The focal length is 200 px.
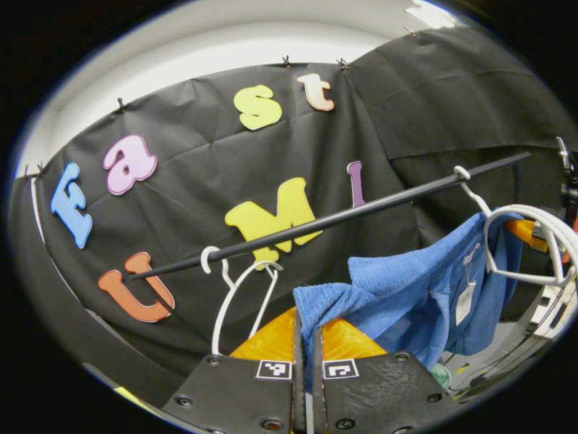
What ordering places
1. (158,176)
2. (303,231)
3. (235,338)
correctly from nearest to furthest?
(303,231), (158,176), (235,338)

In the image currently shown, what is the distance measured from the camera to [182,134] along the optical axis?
21.09 inches

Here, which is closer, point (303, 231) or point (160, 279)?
point (303, 231)

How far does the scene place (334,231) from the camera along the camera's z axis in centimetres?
79.5

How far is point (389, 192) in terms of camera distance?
3.069ft

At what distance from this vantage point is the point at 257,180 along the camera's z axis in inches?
25.93

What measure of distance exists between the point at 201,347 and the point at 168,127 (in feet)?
3.12

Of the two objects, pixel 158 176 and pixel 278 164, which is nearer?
pixel 158 176

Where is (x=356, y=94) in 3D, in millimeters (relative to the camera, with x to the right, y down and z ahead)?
(331, -730, 792)

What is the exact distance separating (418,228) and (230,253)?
116.0cm

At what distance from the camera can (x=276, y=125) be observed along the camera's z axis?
66.9 centimetres

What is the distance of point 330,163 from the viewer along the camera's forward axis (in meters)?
0.78

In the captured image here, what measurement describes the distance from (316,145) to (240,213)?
42.3cm

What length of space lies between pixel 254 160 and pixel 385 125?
678 mm

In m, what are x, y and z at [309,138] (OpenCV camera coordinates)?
(0.077, -0.354, 0.724)

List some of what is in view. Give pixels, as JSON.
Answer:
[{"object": "blue garment", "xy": [406, 293]}]

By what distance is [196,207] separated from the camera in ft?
1.90

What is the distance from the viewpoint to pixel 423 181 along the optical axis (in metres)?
0.79
